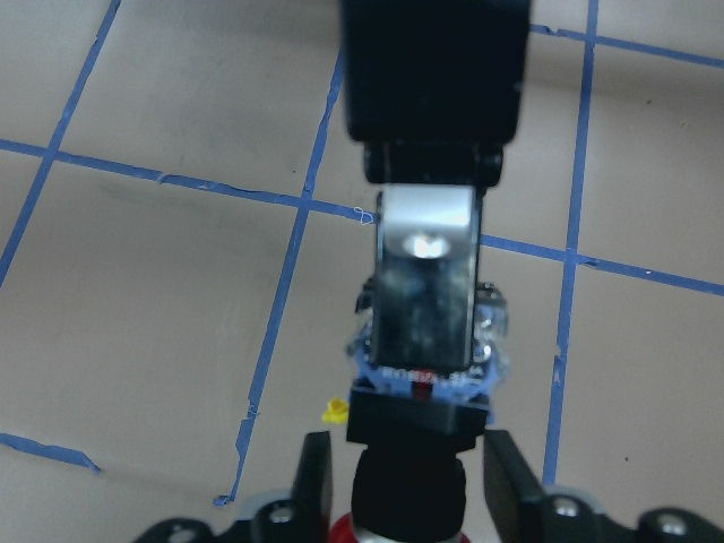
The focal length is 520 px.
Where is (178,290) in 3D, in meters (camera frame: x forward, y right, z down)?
(0.446, -0.159, 0.014)

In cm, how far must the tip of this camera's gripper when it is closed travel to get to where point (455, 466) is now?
4.6

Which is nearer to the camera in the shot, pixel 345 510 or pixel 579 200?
pixel 345 510

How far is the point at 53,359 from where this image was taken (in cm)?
42.7

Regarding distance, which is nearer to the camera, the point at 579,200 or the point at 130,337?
the point at 130,337

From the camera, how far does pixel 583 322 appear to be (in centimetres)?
44.4

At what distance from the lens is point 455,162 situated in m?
0.178

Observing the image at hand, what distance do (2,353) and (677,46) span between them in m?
0.685

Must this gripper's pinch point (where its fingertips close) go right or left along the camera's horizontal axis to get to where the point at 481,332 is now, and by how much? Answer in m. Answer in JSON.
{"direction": "right", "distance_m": 0.031}

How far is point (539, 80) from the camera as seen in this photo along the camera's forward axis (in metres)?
0.511

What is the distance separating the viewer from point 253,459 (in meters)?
0.408

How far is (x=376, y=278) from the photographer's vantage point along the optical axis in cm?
18.9

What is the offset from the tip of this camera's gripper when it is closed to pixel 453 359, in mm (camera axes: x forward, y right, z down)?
(24, 18, -27)

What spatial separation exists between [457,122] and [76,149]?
44.1 cm

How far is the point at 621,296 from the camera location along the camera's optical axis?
0.451 metres

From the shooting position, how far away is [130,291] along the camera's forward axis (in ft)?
1.458

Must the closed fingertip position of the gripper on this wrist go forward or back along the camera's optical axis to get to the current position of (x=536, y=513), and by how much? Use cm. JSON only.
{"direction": "back", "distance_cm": 4.7}

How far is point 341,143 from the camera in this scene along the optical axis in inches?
19.24

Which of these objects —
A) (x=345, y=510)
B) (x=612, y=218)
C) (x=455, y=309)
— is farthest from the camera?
(x=612, y=218)

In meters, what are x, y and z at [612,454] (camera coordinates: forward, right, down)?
(0.414, 0.195, 0.143)

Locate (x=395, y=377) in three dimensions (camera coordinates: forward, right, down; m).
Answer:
(0.198, 0.011, 0.039)

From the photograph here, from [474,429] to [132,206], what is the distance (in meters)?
0.387

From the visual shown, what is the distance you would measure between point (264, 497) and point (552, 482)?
222mm

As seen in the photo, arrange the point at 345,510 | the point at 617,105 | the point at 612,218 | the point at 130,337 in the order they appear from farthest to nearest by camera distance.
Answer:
the point at 617,105 > the point at 612,218 > the point at 130,337 > the point at 345,510

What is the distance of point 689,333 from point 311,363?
1.047 ft

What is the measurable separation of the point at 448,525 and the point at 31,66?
0.557 meters

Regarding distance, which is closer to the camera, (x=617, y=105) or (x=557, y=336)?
(x=557, y=336)
